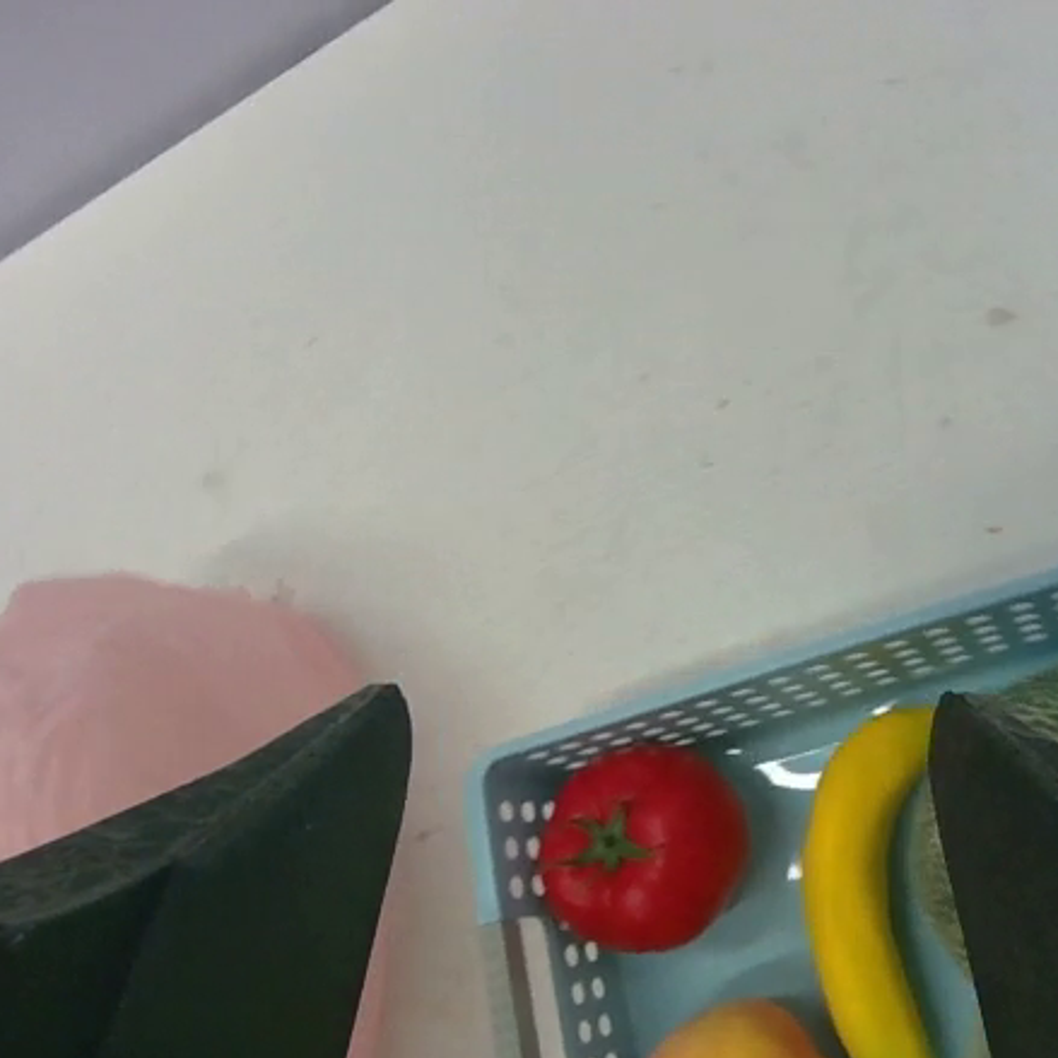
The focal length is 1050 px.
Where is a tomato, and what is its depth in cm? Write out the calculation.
Position in the image: (647, 832)
Edges: (541, 848), (748, 848)
Span in the image = 748 − 541 = 207 px
Physical span ≈ 8.0 cm
Distance from the camera = focal length × physical span / span in the image = 1050 × 8.0 / 207 = 40.6 cm
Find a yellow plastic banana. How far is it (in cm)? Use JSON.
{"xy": [876, 770], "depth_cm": 39.5}
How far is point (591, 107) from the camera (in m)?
0.568
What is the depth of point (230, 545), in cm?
59.5
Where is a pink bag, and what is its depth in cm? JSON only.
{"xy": [128, 680], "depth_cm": 44.7}
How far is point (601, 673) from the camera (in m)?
0.489
